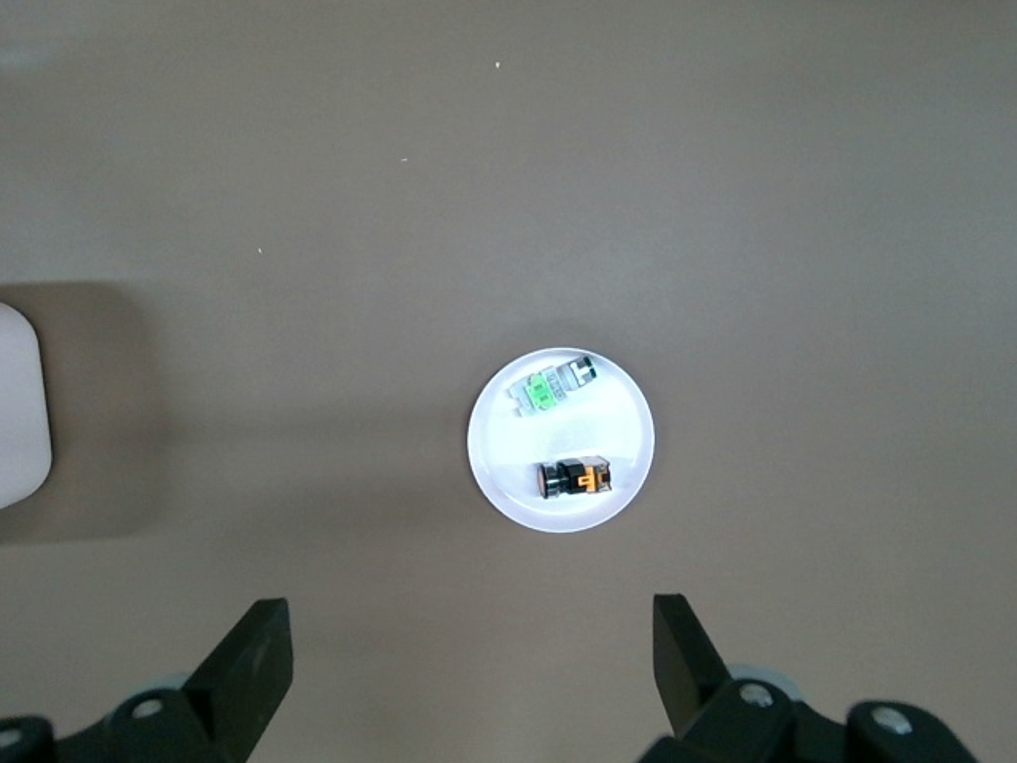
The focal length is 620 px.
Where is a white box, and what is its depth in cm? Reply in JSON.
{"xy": [18, 404], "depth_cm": 55.2}
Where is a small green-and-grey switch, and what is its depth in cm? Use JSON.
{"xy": [552, 388], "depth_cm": 58.9}
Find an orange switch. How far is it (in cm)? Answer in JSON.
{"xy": [576, 476], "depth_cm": 59.1}
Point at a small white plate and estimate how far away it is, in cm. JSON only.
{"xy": [615, 418], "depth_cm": 62.0}
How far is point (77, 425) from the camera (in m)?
0.61
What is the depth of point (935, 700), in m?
0.66
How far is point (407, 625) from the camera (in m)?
0.63
